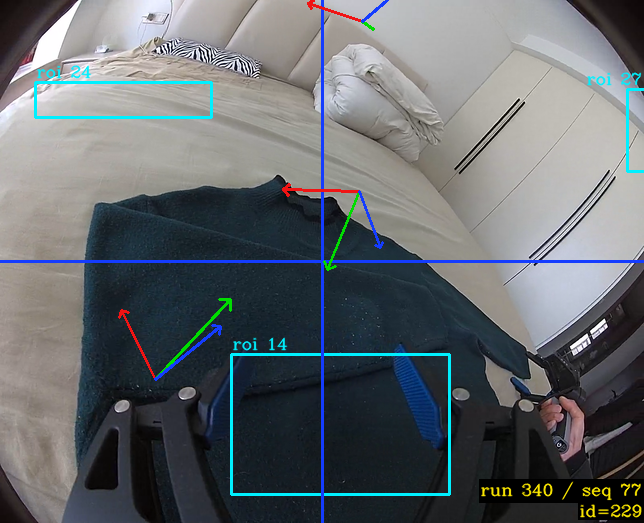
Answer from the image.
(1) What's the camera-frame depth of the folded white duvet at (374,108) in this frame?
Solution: I'd estimate 0.932 m.
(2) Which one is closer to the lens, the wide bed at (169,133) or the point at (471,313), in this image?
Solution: Going with the wide bed at (169,133).
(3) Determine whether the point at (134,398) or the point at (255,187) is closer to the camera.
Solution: The point at (134,398) is closer to the camera.
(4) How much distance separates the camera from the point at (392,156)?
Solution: It's about 1.051 m away.
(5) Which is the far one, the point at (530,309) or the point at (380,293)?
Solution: The point at (530,309) is more distant.
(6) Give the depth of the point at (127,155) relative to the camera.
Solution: Its depth is about 0.193 m.
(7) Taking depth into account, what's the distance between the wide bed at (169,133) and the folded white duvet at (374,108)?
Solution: It's about 0.996 m.
